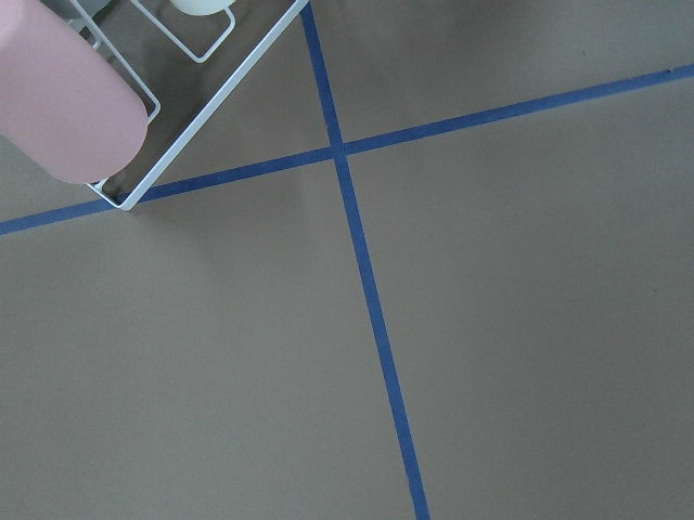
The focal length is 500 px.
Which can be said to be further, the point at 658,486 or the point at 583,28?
the point at 583,28

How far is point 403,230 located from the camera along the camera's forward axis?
1.274 ft

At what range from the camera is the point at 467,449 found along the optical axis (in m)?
0.375

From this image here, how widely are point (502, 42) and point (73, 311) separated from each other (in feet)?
1.298

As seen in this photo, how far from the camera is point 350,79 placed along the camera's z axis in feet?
1.306

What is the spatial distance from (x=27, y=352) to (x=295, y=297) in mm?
211

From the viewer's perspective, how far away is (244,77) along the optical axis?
1.313 ft

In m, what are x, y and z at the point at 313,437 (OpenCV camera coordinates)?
(-0.025, 0.131, 0.378)

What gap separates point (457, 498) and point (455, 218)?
209mm

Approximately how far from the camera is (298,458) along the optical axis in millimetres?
377

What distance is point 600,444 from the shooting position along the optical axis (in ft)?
1.222

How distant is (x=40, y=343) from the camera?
0.388 m

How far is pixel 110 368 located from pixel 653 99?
468 mm

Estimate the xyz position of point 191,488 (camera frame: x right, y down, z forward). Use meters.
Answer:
(-0.117, 0.169, 0.378)

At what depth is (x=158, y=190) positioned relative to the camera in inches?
15.55

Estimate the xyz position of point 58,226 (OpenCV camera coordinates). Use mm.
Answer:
(-227, -28, 395)

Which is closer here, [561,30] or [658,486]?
[658,486]

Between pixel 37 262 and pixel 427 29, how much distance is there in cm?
35.7

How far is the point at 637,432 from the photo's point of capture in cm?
37.2

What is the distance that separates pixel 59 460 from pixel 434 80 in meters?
0.411
